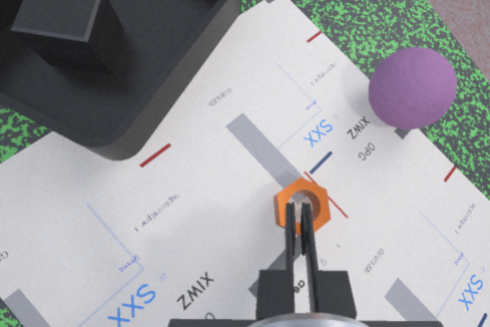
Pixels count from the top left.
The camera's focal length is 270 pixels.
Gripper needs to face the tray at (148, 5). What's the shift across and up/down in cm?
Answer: left 10.7 / up 10.1
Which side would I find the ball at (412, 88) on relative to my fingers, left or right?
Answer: right
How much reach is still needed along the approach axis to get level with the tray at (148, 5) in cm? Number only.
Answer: 10.9
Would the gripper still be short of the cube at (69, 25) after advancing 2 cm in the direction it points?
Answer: Yes.
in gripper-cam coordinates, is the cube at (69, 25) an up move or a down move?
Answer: up
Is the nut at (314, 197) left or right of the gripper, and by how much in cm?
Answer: right 1.2
